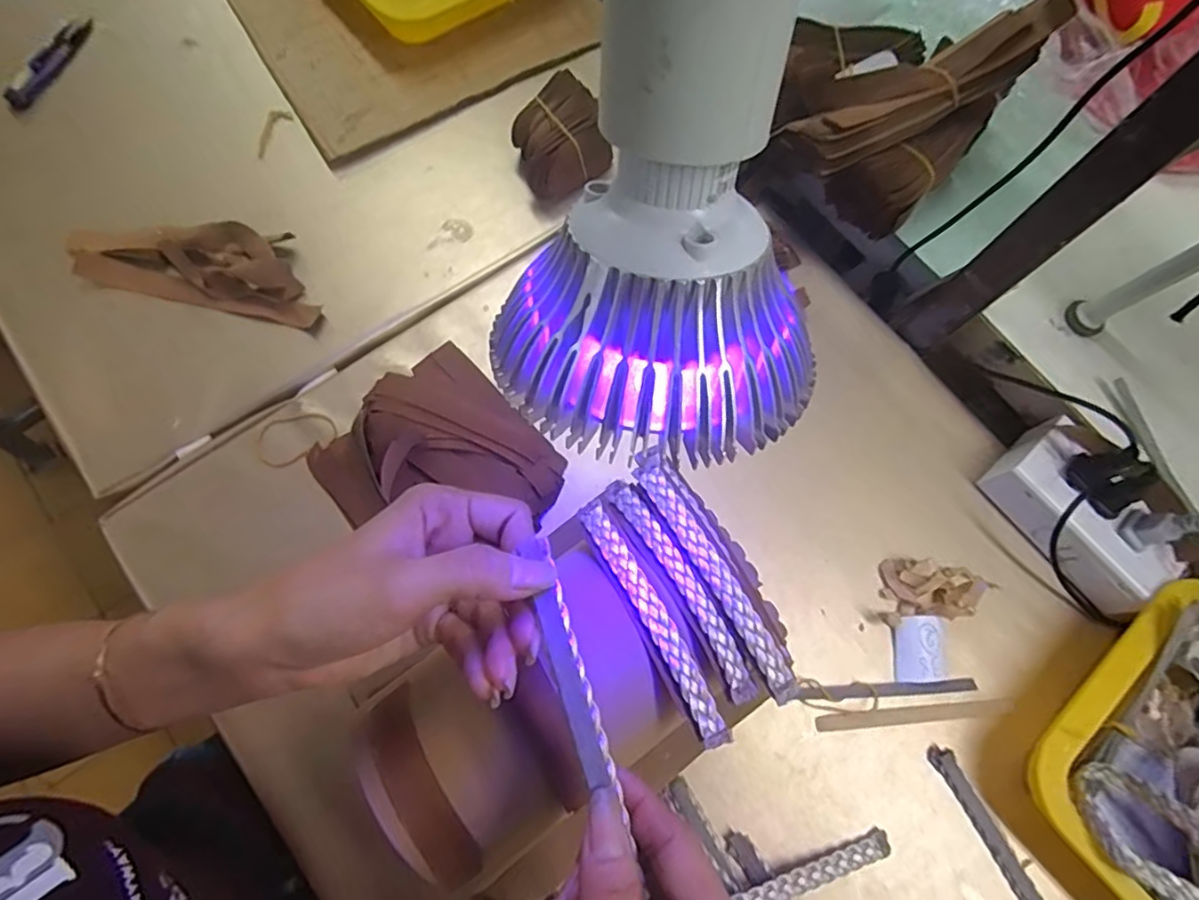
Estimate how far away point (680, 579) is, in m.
0.301
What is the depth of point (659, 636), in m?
0.294
